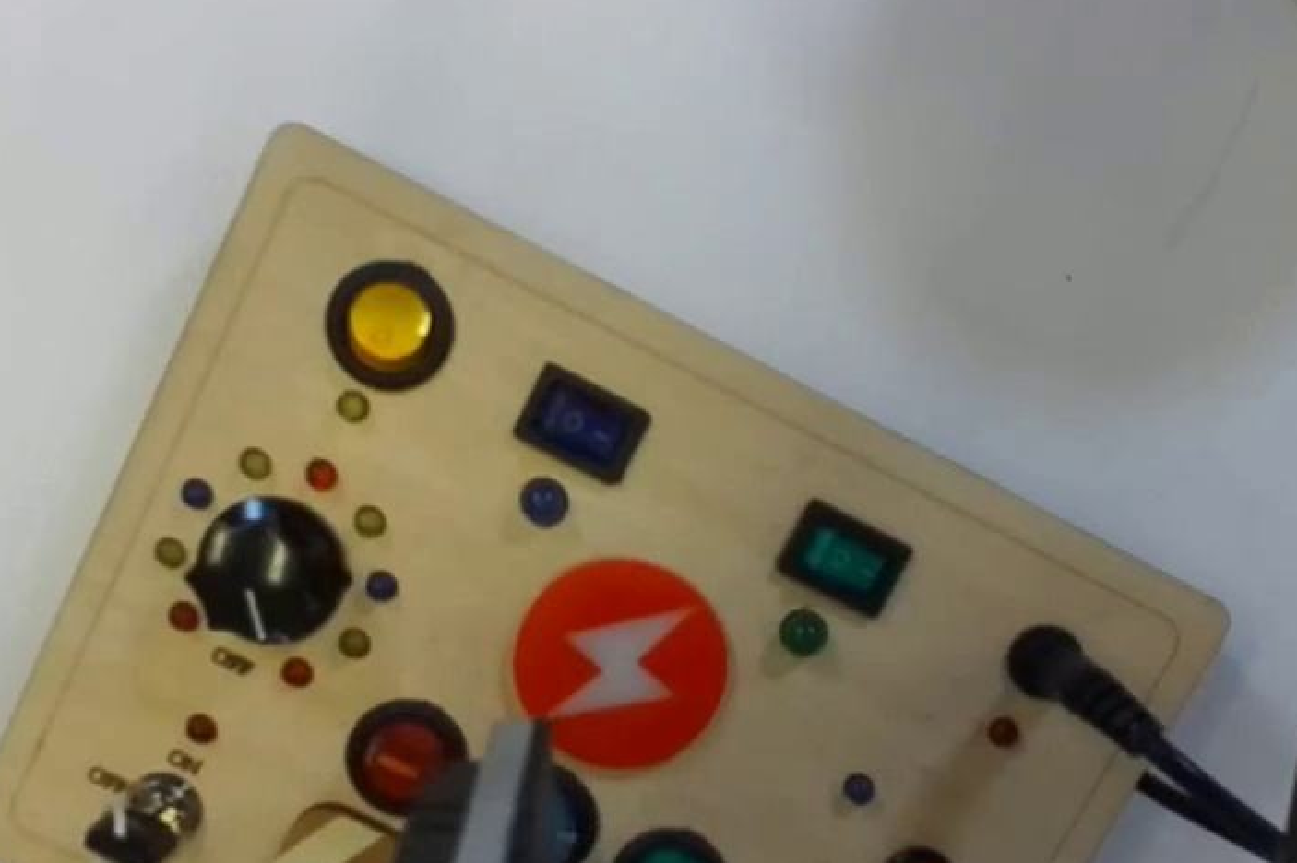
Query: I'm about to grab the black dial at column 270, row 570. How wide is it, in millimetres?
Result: 26 millimetres
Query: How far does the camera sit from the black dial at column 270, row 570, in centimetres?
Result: 24.0 centimetres
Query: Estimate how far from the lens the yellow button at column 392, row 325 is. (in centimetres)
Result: 23.8 centimetres
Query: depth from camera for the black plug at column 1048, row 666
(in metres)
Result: 0.240 metres
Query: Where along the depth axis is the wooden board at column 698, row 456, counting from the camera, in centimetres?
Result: 24.4 centimetres
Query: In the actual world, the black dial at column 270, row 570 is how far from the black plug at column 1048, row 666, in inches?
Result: 5.5 inches
